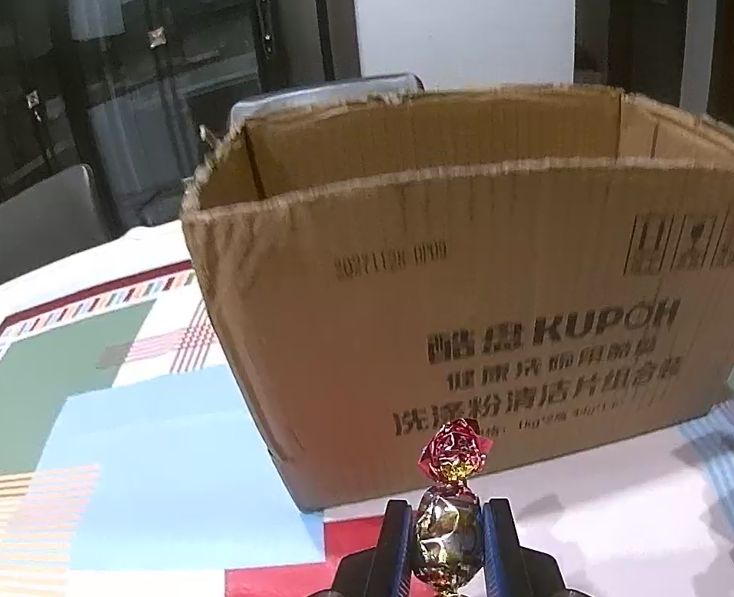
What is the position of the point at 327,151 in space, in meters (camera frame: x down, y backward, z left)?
(-0.082, -0.253, 0.023)

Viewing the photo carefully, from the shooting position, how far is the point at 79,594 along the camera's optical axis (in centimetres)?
17.7

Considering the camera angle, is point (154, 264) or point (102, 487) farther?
point (154, 264)

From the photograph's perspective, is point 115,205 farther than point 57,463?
Yes

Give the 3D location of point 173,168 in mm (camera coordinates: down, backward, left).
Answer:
(-442, -1416, 634)

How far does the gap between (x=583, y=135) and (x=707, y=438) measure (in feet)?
0.629

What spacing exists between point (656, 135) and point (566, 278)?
0.511 ft

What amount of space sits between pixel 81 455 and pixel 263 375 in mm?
206

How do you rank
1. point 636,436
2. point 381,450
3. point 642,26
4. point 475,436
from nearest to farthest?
point 475,436
point 381,450
point 636,436
point 642,26

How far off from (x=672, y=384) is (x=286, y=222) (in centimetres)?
18.1

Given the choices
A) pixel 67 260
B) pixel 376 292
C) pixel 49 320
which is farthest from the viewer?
pixel 67 260

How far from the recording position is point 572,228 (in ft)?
0.437

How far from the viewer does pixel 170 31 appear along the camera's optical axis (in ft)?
3.820

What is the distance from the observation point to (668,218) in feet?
0.436

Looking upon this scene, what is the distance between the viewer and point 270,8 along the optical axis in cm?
113.1

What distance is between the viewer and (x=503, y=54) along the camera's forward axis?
1.137 m

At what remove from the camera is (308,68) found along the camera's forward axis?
1250mm

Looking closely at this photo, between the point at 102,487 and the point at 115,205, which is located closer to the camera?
the point at 102,487

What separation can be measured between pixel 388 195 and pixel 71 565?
0.246 meters

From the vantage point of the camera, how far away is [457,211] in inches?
5.04

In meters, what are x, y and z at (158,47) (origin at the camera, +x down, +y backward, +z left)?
(-0.779, -1.188, 0.646)

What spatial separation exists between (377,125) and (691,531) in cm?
25.8

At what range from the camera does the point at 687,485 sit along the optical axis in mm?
176
